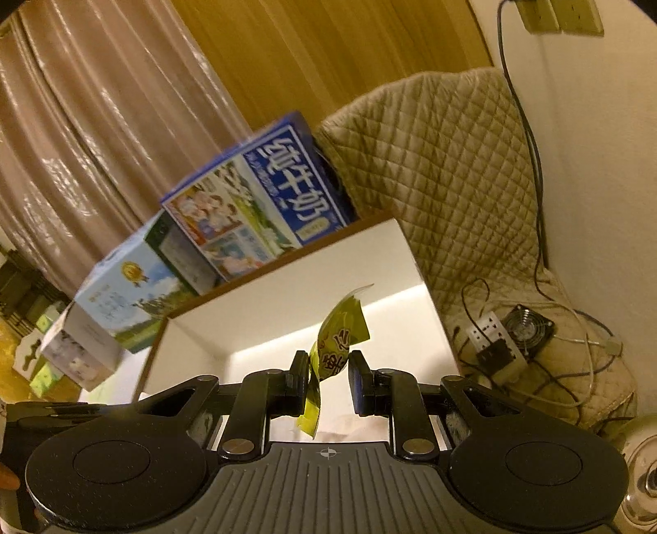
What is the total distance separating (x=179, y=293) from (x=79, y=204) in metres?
1.346

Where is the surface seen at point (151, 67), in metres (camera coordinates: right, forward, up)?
(-0.790, 0.951, 0.977)

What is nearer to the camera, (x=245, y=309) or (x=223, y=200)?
(x=245, y=309)

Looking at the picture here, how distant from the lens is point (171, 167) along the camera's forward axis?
49.52 inches

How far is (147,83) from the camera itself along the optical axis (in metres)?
0.991

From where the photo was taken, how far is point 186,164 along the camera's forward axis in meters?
1.279

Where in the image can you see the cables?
(552, 380)

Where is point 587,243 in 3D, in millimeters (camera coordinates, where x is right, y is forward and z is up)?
(525, 451, 83)

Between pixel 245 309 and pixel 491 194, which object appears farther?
pixel 491 194

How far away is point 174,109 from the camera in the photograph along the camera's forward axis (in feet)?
3.594

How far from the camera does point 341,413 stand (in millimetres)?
305

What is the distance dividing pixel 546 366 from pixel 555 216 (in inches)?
12.71

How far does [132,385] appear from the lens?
1.762ft

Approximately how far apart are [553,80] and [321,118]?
431 millimetres

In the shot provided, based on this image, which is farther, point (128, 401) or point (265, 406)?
point (128, 401)

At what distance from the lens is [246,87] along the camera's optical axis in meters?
0.446

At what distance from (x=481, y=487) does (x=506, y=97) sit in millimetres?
648

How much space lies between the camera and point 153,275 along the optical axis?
500 millimetres
